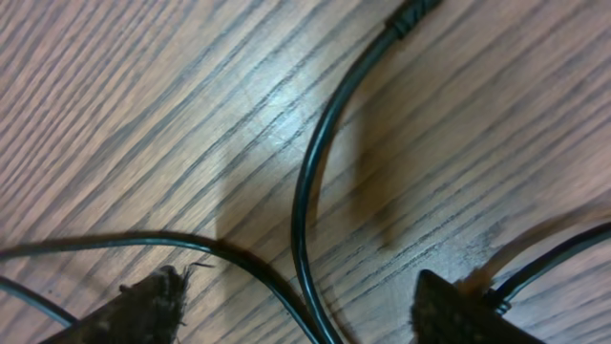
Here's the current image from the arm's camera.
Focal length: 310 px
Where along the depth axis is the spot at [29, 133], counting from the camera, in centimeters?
Roughly 12.6 cm.
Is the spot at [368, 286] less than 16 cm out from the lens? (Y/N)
Y.
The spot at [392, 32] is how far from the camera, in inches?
Roughly 3.9 in.
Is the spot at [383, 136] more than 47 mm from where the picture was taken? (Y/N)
Y.
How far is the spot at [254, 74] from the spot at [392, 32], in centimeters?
Roughly 4.8 cm.
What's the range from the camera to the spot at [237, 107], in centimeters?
Roughly 11.2 cm.
